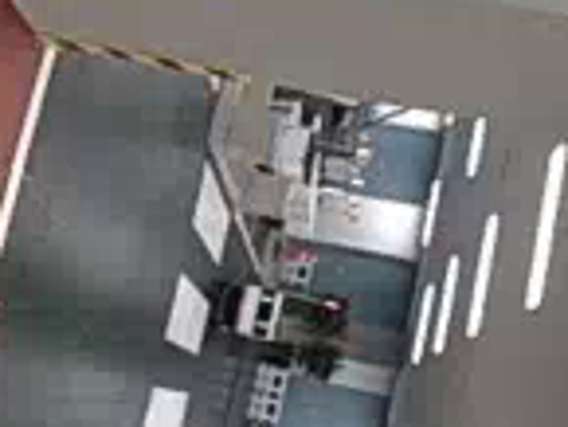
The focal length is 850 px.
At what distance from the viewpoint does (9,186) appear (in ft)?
10.114

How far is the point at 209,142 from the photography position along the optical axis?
6841mm

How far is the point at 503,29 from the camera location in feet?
7.682

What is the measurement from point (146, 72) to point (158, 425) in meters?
3.407

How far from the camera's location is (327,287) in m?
14.481

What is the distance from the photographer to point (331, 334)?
14075 mm

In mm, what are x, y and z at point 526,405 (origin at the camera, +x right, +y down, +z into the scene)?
(1695, 1357, 6044)

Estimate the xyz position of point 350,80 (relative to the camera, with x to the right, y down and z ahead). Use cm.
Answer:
(21.2, -43.6, 285.8)

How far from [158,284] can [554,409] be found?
273.9 cm

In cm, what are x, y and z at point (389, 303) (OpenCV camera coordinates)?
(174.1, 152.8, 1439.3)

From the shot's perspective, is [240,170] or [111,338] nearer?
[111,338]

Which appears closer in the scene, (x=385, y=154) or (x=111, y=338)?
(x=111, y=338)

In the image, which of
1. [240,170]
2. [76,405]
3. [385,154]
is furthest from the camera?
[385,154]

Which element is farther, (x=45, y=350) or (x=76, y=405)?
(x=76, y=405)

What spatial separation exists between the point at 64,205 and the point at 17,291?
0.534 meters

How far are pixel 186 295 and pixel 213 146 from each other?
1.259m

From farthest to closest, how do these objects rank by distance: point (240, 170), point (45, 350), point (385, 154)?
point (385, 154), point (240, 170), point (45, 350)

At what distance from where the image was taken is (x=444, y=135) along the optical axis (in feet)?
42.993

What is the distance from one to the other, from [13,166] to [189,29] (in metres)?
0.903

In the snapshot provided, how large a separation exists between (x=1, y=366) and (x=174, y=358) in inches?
148.40

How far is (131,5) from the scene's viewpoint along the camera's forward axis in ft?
8.739

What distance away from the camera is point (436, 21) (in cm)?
237.7

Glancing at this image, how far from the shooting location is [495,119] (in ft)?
9.634
